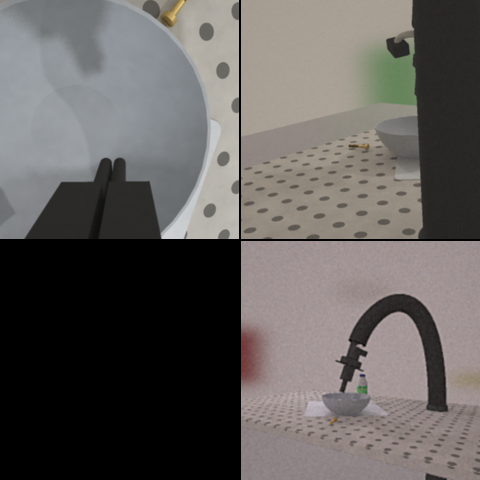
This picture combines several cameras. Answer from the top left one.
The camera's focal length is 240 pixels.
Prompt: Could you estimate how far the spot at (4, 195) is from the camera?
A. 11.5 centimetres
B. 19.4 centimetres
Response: B

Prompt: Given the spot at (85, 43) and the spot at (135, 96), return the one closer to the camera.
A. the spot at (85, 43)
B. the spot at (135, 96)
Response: A

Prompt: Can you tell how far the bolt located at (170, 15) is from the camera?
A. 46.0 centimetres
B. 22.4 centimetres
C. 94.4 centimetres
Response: B

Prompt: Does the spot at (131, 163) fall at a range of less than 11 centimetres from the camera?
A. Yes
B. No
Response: B

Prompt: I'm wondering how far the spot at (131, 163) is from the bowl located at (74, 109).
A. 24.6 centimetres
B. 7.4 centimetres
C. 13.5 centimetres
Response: B

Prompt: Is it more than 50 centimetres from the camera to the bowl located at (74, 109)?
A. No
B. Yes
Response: A

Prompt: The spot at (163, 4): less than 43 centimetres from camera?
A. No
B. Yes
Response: B

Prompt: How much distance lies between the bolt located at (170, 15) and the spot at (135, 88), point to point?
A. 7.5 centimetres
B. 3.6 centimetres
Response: A

